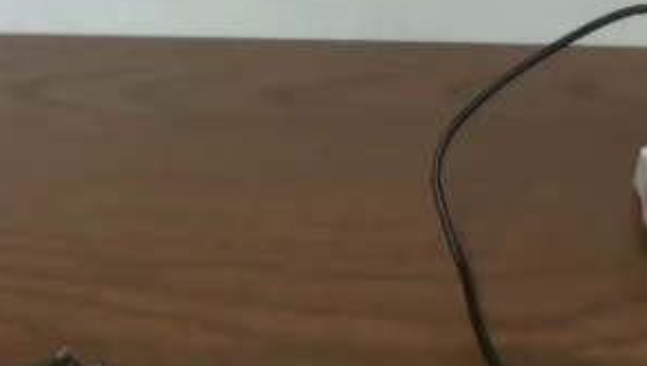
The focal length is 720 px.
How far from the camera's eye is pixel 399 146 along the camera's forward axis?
0.458 meters

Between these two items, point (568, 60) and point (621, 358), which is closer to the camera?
point (621, 358)

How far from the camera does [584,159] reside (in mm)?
429

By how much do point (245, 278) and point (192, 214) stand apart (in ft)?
0.216

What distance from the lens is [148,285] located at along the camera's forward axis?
371 millimetres

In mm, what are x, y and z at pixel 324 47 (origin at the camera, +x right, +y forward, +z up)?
(3, 592, 112)

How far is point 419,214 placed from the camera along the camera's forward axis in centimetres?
39.9

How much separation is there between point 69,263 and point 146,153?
0.105 meters

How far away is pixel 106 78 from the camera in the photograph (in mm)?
567

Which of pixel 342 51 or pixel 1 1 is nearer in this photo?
pixel 342 51

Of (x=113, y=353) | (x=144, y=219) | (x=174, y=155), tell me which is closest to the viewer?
(x=113, y=353)

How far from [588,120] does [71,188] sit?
0.332 m

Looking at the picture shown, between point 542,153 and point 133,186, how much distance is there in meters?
0.251

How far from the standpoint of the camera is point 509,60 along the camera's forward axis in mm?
553

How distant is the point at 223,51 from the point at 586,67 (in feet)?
0.963

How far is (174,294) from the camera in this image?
364 millimetres

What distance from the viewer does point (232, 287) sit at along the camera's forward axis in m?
0.364

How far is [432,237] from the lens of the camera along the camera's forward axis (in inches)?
15.02

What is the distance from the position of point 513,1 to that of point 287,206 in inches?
10.92

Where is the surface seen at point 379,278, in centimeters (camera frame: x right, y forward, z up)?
(2.9, 35.9, -4.8)

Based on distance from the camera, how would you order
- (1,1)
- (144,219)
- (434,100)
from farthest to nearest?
(1,1) → (434,100) → (144,219)

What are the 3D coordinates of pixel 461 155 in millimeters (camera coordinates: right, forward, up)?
(88, 445, 17)

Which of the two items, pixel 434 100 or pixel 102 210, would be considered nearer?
pixel 102 210
